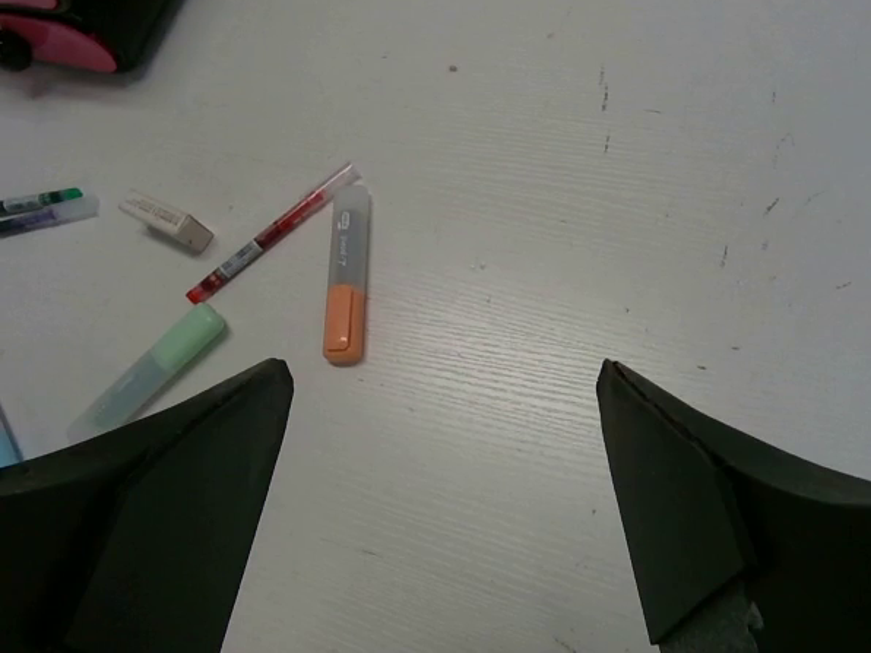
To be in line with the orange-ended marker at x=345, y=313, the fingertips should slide 68 millimetres left.
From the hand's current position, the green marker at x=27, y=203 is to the left.
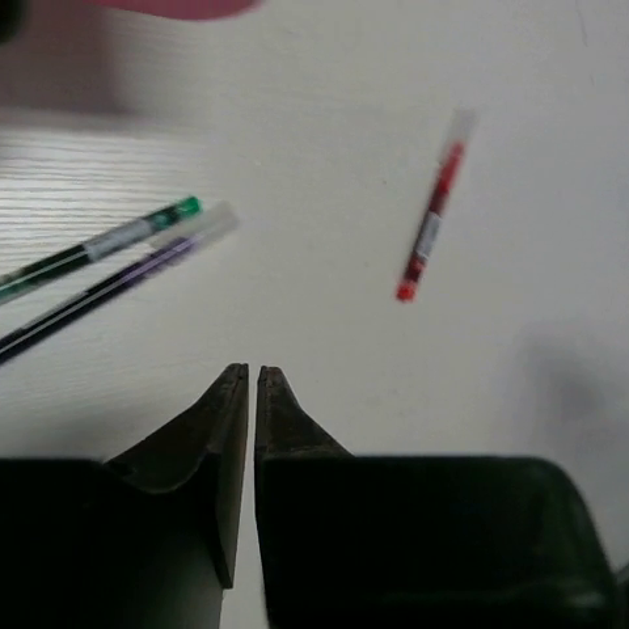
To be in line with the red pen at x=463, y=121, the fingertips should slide 135 millimetres right.
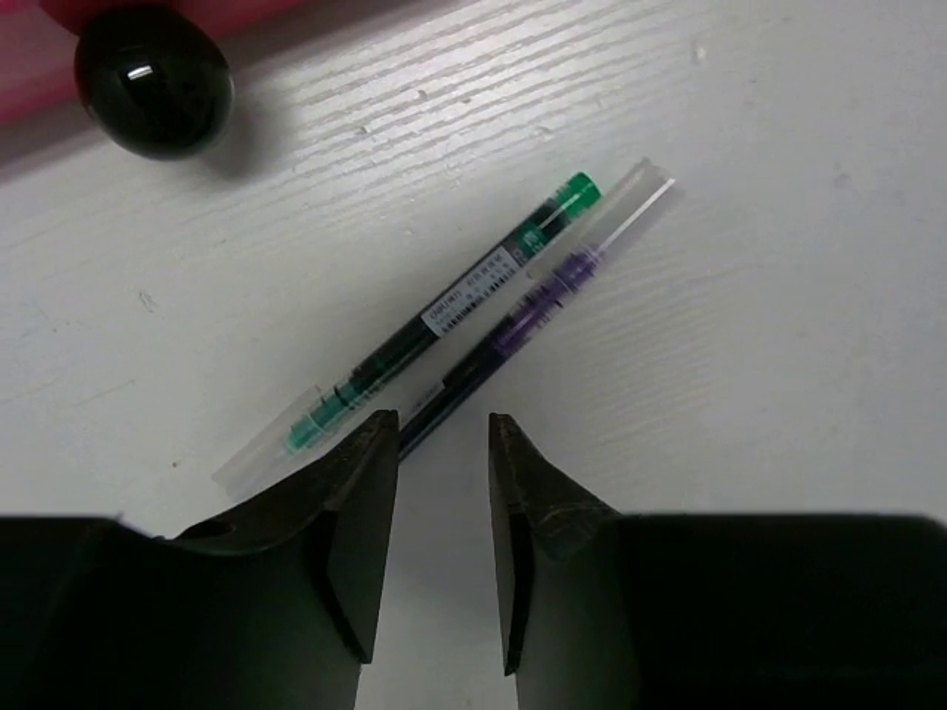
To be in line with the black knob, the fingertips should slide 58 millimetres left.
